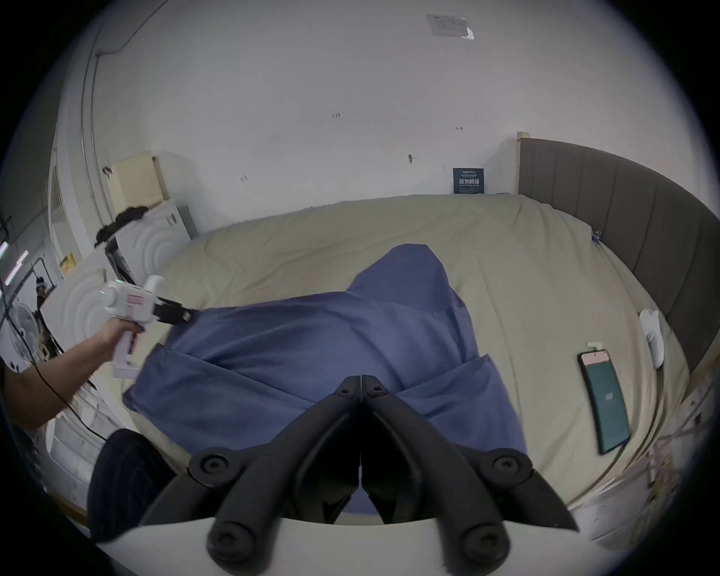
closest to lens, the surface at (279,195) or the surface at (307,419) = The surface at (307,419)
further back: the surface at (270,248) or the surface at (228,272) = The surface at (270,248)
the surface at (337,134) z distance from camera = 90.3 centimeters
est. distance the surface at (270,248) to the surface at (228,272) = 16.2 centimeters
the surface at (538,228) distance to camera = 48.0 centimeters
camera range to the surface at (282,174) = 105.8 centimeters
